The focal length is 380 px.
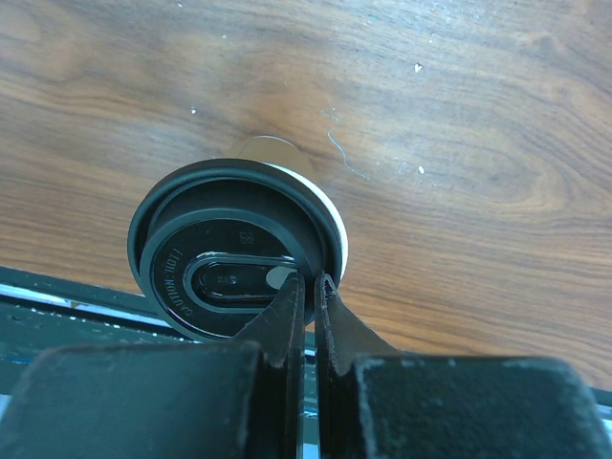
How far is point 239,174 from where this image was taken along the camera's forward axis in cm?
13.7

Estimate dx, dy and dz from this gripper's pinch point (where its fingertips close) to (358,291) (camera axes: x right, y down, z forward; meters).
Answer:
(0.037, 0.027, 0.155)

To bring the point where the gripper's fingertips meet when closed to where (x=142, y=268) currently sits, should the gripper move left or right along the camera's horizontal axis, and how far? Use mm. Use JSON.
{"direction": "left", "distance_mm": 64}

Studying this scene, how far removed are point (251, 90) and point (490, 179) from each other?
0.557ft

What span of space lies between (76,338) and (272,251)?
26.8 centimetres

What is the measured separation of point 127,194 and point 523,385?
0.885 feet

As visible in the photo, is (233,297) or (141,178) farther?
(141,178)

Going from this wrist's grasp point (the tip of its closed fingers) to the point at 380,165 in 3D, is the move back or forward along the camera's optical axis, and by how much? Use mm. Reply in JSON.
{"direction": "forward", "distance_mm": 102}

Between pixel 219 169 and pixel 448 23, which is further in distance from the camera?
pixel 448 23

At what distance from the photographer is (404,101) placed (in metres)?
0.23

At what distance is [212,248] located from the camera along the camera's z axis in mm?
143

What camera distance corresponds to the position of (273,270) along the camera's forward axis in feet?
0.49

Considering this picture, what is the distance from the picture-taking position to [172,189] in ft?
0.46

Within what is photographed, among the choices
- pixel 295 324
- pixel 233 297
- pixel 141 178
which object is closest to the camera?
pixel 295 324

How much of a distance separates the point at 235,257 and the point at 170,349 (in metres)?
0.11

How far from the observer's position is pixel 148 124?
0.23m

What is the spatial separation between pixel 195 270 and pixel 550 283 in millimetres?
291

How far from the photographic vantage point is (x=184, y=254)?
0.14 metres

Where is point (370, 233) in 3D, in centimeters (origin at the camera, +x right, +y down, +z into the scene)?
(4.2, -0.1, 27.7)

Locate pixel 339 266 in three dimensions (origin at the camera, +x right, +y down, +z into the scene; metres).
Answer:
(0.011, 0.012, 0.153)

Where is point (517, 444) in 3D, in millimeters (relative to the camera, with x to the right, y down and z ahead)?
(16, 16, 29)

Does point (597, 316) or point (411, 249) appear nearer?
point (411, 249)

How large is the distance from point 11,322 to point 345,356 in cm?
34.9

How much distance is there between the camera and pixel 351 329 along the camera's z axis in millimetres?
90

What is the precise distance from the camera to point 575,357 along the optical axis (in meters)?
0.35

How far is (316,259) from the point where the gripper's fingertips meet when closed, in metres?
0.01

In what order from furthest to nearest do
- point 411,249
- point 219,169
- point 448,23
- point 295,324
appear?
1. point 411,249
2. point 448,23
3. point 219,169
4. point 295,324
